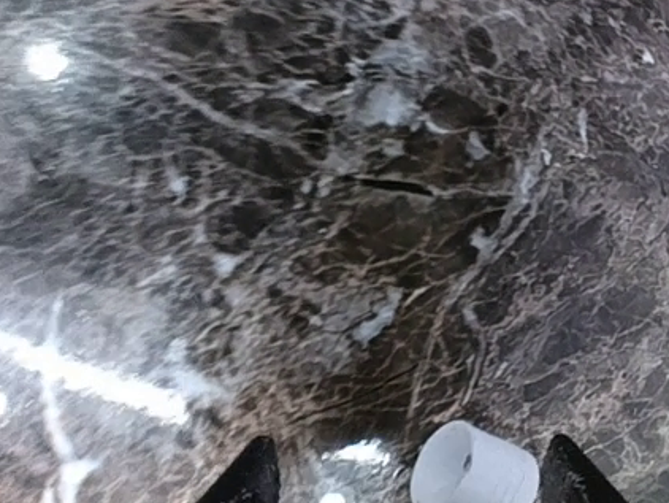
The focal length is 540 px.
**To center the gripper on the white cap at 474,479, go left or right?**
right

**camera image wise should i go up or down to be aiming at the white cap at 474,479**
down

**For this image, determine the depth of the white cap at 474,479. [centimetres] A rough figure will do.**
11 cm

